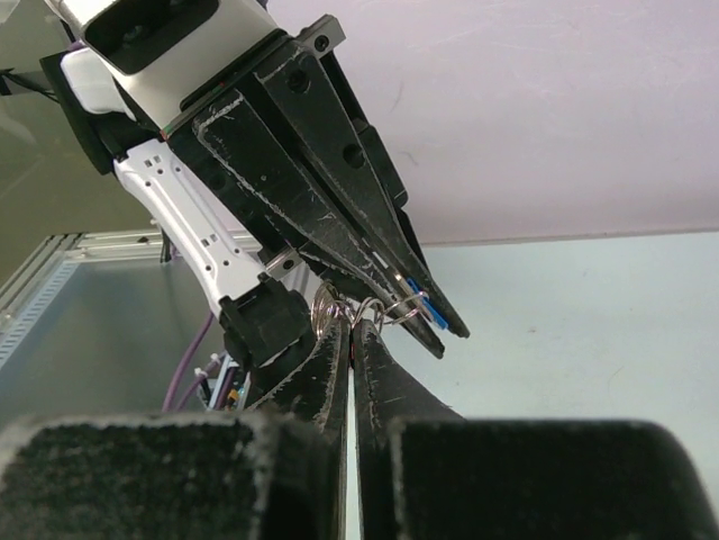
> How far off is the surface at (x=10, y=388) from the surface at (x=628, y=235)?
91.1 centimeters
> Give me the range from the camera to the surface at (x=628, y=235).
72.8 centimeters
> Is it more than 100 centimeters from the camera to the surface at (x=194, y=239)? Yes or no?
no
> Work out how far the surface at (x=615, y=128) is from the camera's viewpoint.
67.1 centimeters
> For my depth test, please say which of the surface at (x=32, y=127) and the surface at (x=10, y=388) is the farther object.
the surface at (x=32, y=127)
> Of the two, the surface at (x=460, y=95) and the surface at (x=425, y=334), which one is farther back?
the surface at (x=460, y=95)
